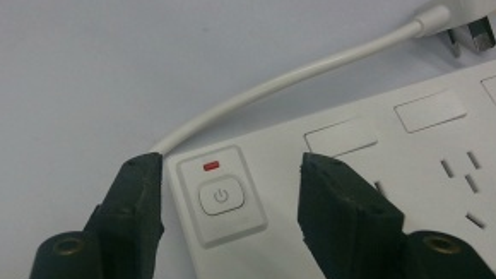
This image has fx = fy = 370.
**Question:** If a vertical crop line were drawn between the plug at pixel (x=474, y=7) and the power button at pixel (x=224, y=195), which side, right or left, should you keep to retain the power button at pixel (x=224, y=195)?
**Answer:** Left

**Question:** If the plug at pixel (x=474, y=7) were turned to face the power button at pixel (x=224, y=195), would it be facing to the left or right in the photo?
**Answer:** Left

